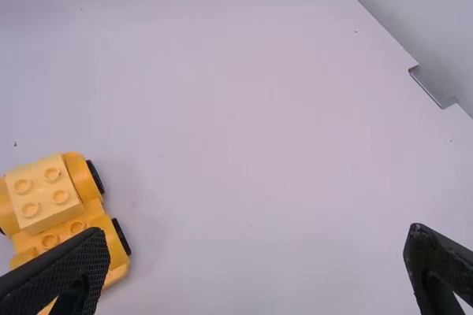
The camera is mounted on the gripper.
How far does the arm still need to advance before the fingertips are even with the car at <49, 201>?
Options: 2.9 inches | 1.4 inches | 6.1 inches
2.9 inches
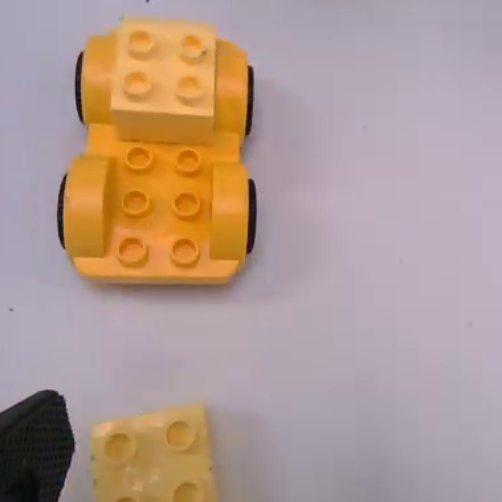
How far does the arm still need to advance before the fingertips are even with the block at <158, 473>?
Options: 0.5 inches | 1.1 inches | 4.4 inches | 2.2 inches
1.1 inches
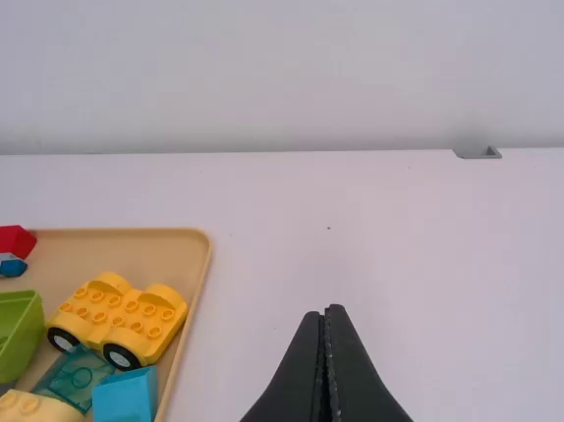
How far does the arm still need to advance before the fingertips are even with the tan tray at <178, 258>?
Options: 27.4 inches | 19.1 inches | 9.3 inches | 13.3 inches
9.3 inches
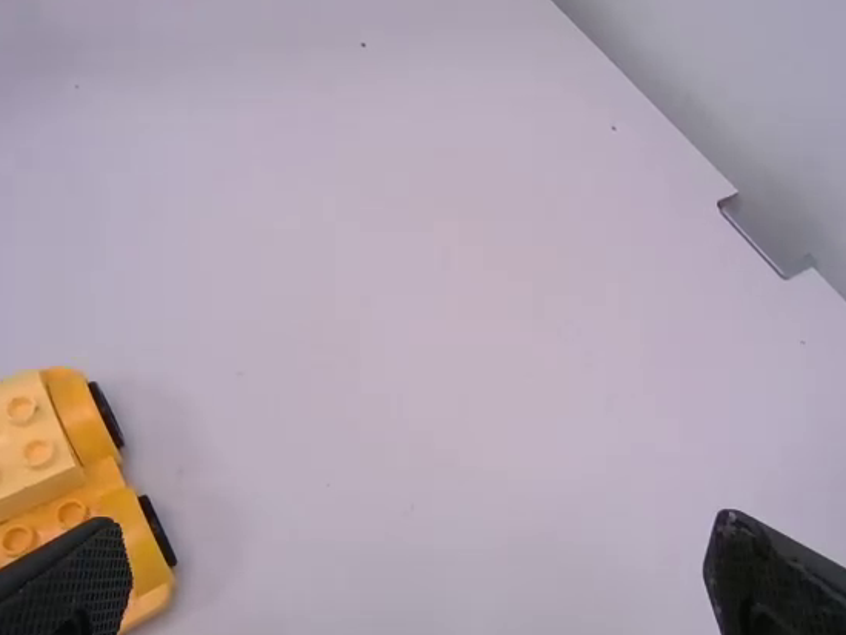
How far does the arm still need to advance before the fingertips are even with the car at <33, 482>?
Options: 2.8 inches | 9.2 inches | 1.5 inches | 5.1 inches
2.8 inches
